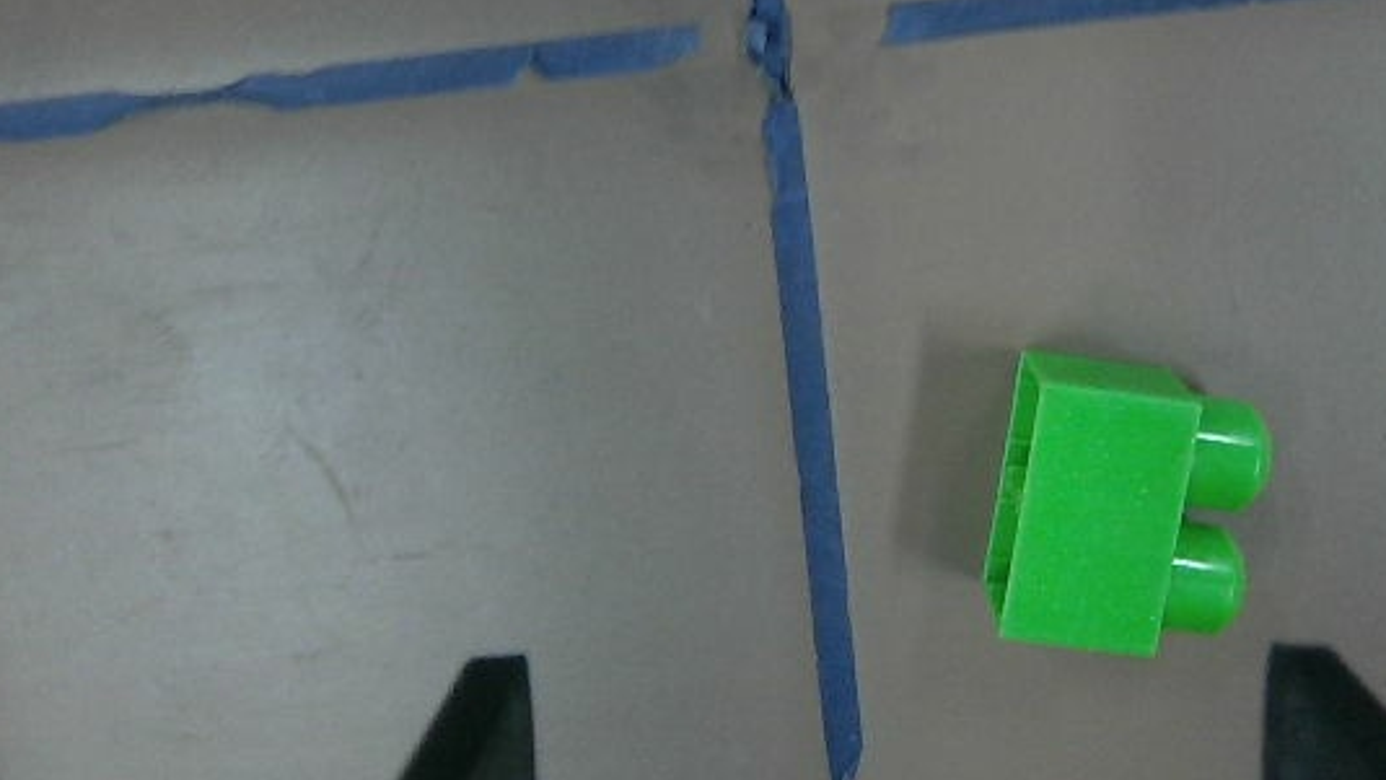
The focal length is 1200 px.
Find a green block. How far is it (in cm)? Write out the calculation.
Position in the image: (1099, 566)
Opposite edges: (1105, 649), (1152, 368)
Span in pixels = √((1152 - 1105)² + (649 - 368)²) = 285 px
Physical span ≈ 6.7 cm
Depth = focal length × physical span / span in pixels = 1200 × 6.7 / 285 = 28.2 cm
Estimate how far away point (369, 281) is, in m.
0.310
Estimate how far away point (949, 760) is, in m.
0.327
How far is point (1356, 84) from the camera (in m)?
0.294
